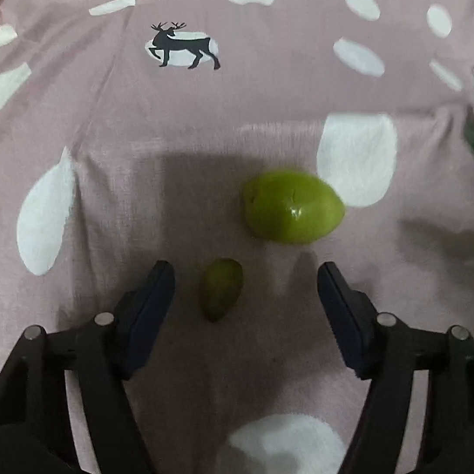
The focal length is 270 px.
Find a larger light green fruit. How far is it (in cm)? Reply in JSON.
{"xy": [289, 207], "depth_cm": 11.6}
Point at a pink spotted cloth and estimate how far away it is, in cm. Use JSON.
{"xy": [66, 162], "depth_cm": 10.6}
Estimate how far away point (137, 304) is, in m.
0.079
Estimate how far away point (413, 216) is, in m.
0.159
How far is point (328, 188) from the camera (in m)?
0.128
